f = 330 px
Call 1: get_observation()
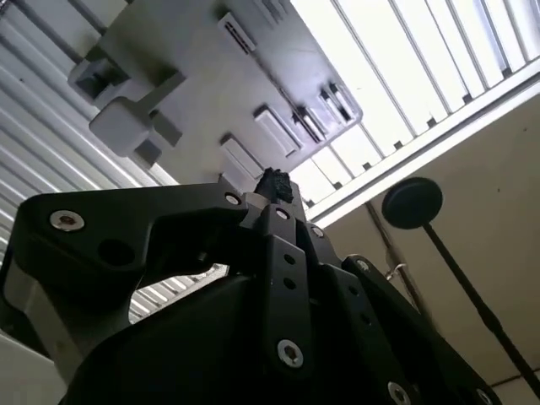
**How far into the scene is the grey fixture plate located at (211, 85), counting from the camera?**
32.4 centimeters, roughly.

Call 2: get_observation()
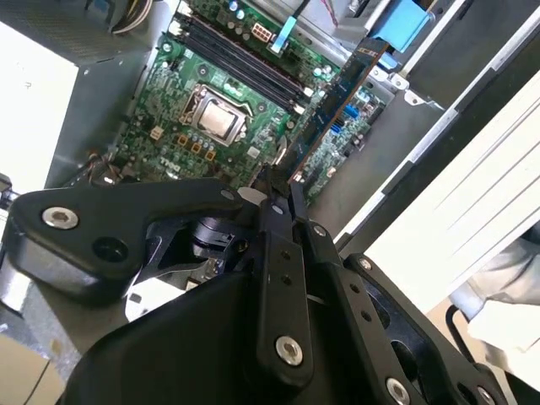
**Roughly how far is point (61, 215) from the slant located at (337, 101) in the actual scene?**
About 12.1 centimeters apart.

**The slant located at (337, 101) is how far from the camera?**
Estimated at 15.1 centimeters.

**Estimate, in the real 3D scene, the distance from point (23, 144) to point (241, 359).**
The distance is about 28.1 centimeters.

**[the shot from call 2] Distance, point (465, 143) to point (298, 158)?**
Roughly 14.8 centimeters.

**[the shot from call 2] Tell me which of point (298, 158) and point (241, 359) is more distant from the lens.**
Looks like point (298, 158).

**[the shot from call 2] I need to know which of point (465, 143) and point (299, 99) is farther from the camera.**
Point (299, 99) is the farther one.

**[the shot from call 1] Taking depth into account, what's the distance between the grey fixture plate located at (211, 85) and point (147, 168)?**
That's roughly 10.4 centimeters.

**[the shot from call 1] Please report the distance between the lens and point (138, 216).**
The camera is 8.0 centimeters from point (138, 216).

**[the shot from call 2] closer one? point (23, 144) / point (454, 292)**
Point (23, 144), it seems.

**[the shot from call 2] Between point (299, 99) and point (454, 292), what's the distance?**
Straight line: 63.9 centimeters.

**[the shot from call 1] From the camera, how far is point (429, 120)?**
About 35.7 centimeters.

